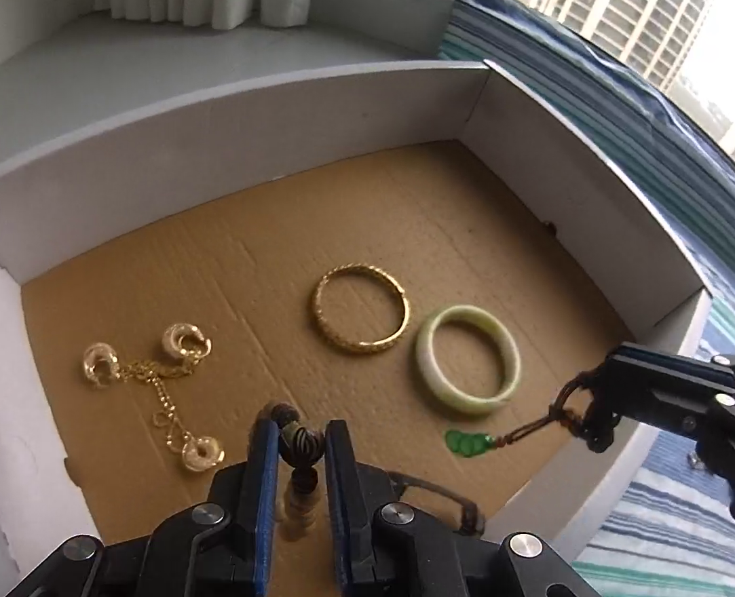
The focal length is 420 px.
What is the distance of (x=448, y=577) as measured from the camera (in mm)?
59

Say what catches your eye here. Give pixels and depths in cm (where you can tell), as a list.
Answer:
- gold bangle [360, 310]
- brown cord [539, 424]
- pale jade bangle [467, 359]
- wooden bead bracelet [301, 488]
- cardboard floor [233, 258]: 27.7 cm

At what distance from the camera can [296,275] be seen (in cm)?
28.3

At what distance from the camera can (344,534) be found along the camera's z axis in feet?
0.238

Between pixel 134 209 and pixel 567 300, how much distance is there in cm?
35.8

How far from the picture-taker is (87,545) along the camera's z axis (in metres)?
0.056

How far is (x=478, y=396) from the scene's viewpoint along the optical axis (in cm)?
27.1

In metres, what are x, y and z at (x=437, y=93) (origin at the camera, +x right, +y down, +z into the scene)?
(0.072, -0.192, 0.358)

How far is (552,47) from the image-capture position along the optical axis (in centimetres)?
49.8

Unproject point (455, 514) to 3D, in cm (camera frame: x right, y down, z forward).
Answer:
(5.7, 12.6, 22.3)

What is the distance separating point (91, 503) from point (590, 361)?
37.0 cm

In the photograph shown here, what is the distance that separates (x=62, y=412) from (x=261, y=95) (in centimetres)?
23.9

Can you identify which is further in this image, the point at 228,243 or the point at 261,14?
the point at 261,14

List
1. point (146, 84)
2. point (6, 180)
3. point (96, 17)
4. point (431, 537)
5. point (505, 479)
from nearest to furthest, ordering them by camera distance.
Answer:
1. point (431, 537)
2. point (6, 180)
3. point (505, 479)
4. point (146, 84)
5. point (96, 17)

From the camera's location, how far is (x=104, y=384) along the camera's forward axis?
0.676ft

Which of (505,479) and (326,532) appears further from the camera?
(505,479)

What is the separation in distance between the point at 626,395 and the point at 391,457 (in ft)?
0.470

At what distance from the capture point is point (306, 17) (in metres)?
0.549
